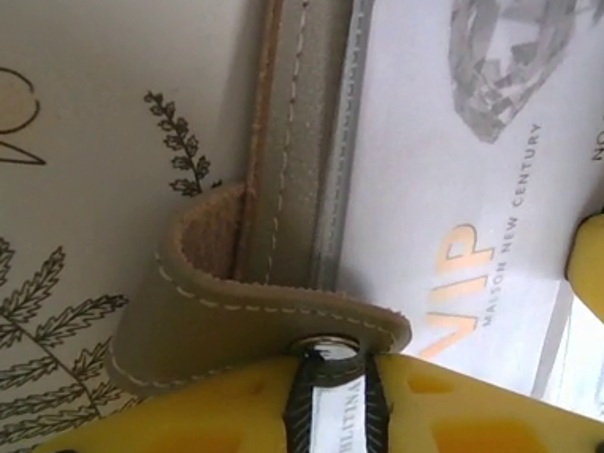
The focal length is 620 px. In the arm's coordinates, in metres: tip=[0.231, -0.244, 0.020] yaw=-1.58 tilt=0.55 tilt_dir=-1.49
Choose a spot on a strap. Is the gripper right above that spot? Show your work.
Strap: at (197, 323)
Spot straight below the gripper: (339, 380)
Gap right in the image ≈ -0.020 m
Gap up in the image ≈ 0.020 m
Image right, in the arm's axes = (cos(yaw), sin(yaw)) = (cos(-1.58), sin(-1.58)) = (-0.009, -1.000)
Image up, in the arm's axes = (-sin(yaw), cos(yaw)) = (1.000, -0.009)
Move = gap right * image right + gap up * image up = -0.020 * (-0.009, -1.000) + 0.020 * (1.000, -0.009) = (0.020, 0.020) m
New position = tip + move = (0.231, -0.244) + (0.020, 0.020) = (0.251, -0.224) m
Length of the move = sqrt(0.020^2 + 0.020^2) = 0.028 m
Lined up (within 0.02 m)? 0.028 >= 0.02, so no
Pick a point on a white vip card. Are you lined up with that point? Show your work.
White vip card: at (500, 89)
Spot straight below the gripper: (339, 380)
Gap right in the image ≈ 0.028 m
Gap up in the image ≈ 0.041 m
Image right, in the arm's axes = (cos(yaw), sin(yaw)) = (cos(-1.58), sin(-1.58)) = (-0.009, -1.000)
Image up, in the arm's axes = (-sin(yaw), cos(yaw)) = (1.000, -0.009)
Move = gap right * image right + gap up * image up = 0.028 * (-0.009, -1.000) + 0.041 * (1.000, -0.009) = (0.041, -0.028) m
New position = tip + move = (0.231, -0.244) + (0.041, -0.028) = (0.272, -0.272) m
Length of the move = sqrt(0.041^2 + (-0.028)^2) = 0.050 m
Lined up (within 0.02 m)? 0.050 >= 0.02, so no
